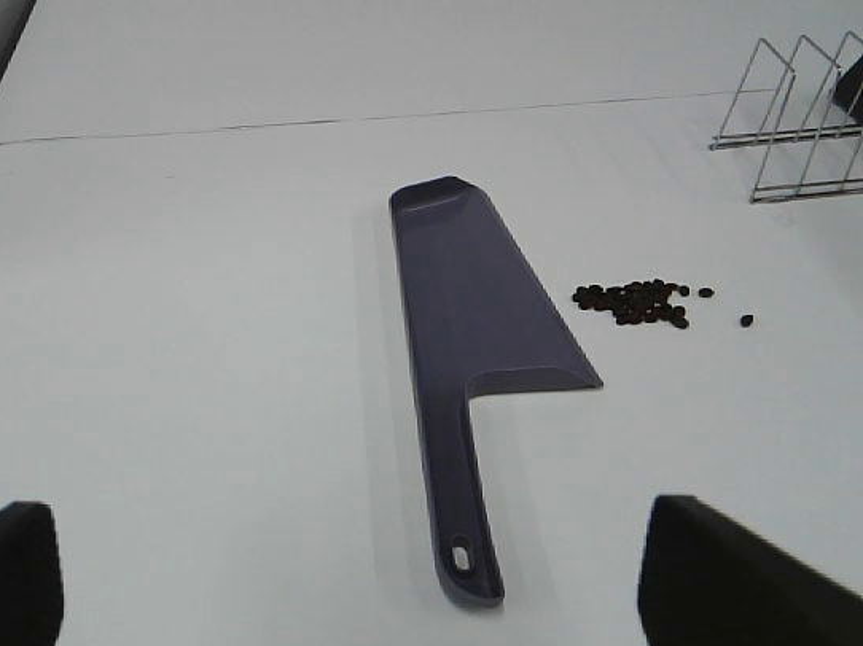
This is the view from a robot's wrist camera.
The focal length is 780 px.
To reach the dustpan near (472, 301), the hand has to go right.
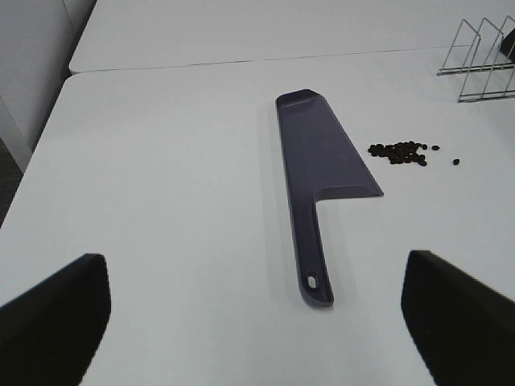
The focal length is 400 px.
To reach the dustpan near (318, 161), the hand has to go right.
